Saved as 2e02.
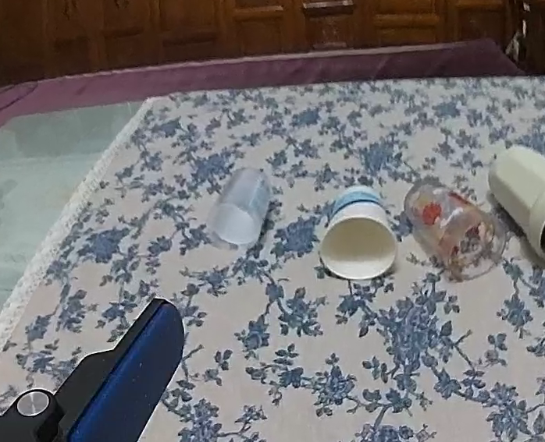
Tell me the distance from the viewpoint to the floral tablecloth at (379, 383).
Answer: Roughly 35.6 centimeters
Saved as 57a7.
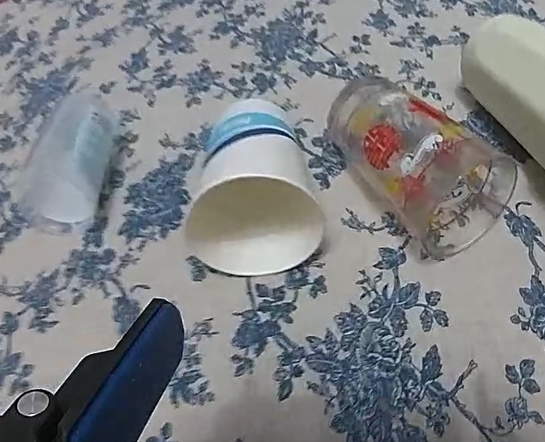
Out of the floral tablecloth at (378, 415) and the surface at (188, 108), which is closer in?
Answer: The floral tablecloth at (378, 415)
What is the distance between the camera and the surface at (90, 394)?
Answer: Roughly 8.5 centimeters
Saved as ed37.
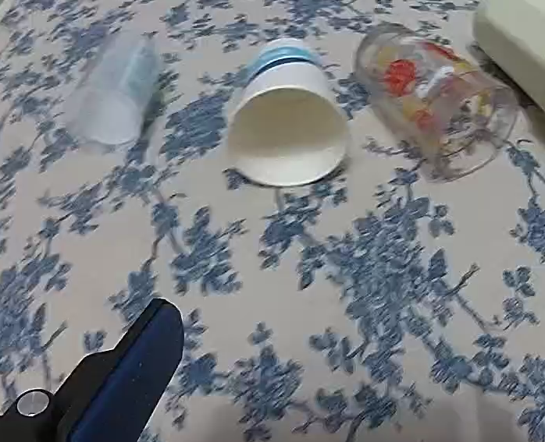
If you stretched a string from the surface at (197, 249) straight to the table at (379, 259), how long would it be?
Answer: Roughly 10.3 centimeters
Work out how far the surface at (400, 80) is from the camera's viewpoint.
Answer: Roughly 27.3 centimeters
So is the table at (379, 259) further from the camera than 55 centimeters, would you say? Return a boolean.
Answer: False
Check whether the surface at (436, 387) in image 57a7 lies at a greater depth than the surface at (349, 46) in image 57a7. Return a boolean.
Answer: False
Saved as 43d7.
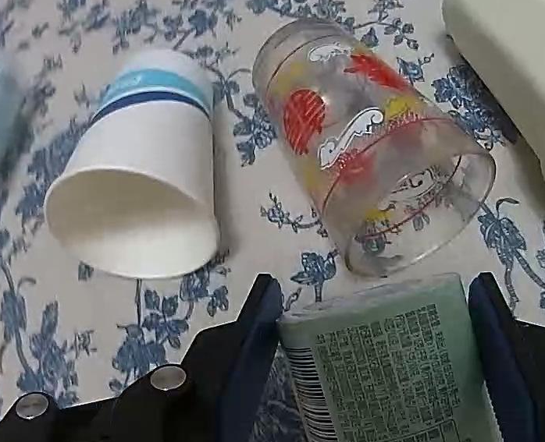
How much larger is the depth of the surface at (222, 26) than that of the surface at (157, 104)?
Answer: Roughly 10.5 centimeters
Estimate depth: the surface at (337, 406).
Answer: Roughly 9.9 centimeters
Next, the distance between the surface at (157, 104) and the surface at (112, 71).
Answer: Roughly 12.4 centimeters
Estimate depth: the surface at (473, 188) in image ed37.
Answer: Roughly 27.5 centimeters
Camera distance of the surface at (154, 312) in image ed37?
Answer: Roughly 11.4 centimeters
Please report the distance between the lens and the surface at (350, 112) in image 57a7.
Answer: Roughly 26.9 centimeters
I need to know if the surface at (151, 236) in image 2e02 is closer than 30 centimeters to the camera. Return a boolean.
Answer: False
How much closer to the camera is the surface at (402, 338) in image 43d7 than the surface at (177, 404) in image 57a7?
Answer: 12.7 centimeters
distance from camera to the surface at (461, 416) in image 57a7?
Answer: Roughly 19.8 centimeters
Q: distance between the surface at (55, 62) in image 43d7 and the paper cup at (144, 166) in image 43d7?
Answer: Roughly 20.0 centimeters
